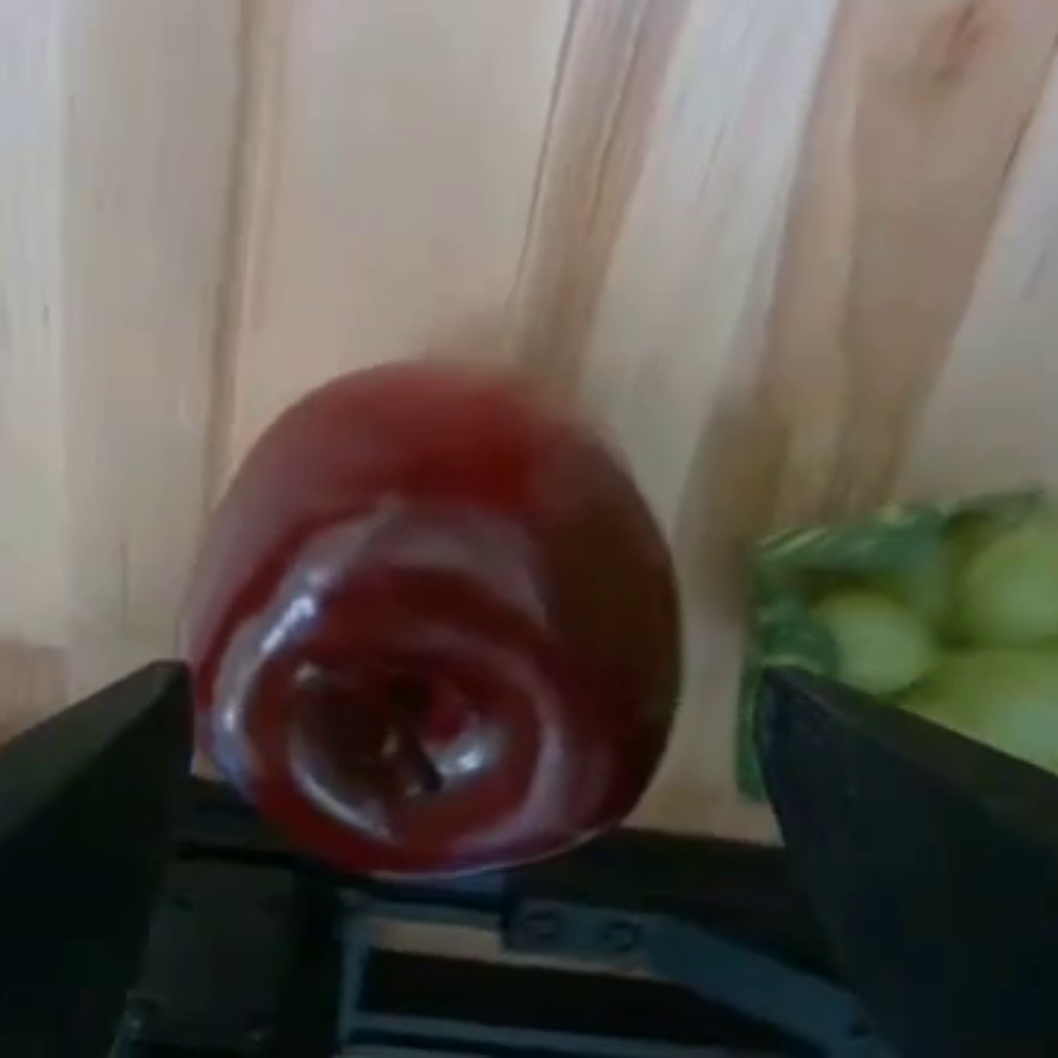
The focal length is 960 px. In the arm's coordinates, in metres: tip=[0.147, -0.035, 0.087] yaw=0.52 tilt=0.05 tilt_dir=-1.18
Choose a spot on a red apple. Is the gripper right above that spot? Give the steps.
Red apple: at (433, 603)
Where the gripper would land: (461, 557)
Error right in the picture ≈ -0.004 m
Error up in the picture ≈ -0.008 m
Picture right, in the arm's axes = (cos(yaw), sin(yaw)) = (cos(0.52), sin(0.52)) = (0.868, 0.497)
Picture up, in the arm's axes = (-sin(yaw), cos(yaw)) = (-0.497, 0.868)
Move = error right × picture right + error up × picture up = -0.004 × (0.868, 0.497) + (-0.008) × (-0.497, 0.868) = (0.001, -0.009) m
Goal = tip + move = (0.147, -0.035) + (0.001, -0.009) = (0.148, -0.044) m
Length of the move = √(0.001² + (-0.009)²) = 0.009 m
Lined up (within 0.02 m)? 0.009 < 0.02, so yes
